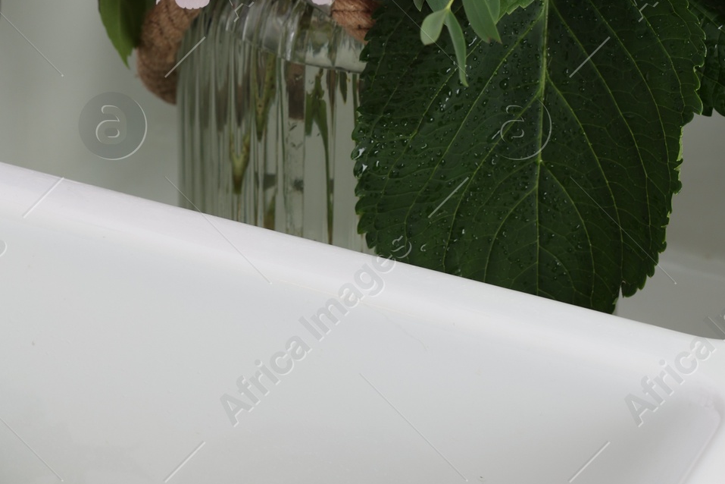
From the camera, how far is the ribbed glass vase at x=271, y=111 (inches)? The ribbed glass vase at x=271, y=111 appears at a camera distance of 46 in.
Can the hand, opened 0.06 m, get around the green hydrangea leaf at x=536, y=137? no
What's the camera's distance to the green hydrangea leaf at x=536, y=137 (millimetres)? The range from the camera to the green hydrangea leaf at x=536, y=137 is 1032 mm.
